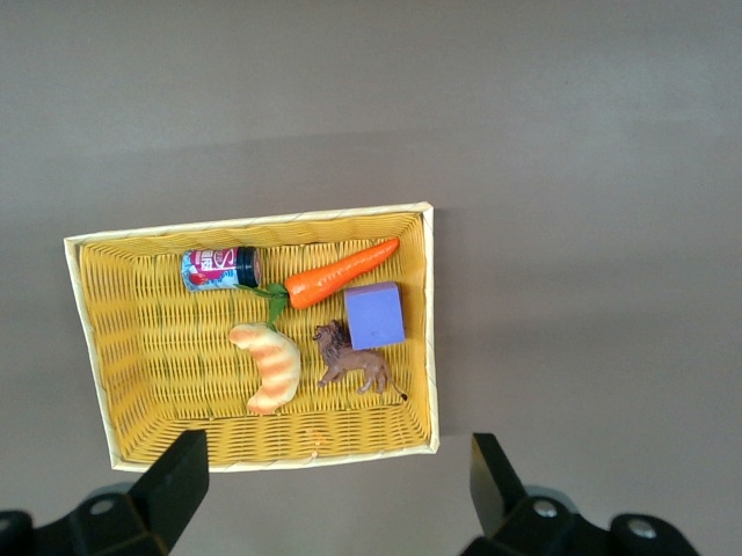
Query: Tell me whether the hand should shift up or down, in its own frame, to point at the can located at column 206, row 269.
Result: up
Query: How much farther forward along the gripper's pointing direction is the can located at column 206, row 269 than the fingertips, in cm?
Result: 33.5
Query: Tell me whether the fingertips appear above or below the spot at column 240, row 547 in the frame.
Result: above
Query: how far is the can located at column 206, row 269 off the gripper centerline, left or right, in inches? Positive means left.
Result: 6.7
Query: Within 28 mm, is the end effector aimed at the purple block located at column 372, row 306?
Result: yes
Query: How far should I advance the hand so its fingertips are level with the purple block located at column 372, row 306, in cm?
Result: 33.1
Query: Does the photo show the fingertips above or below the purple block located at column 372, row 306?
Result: below
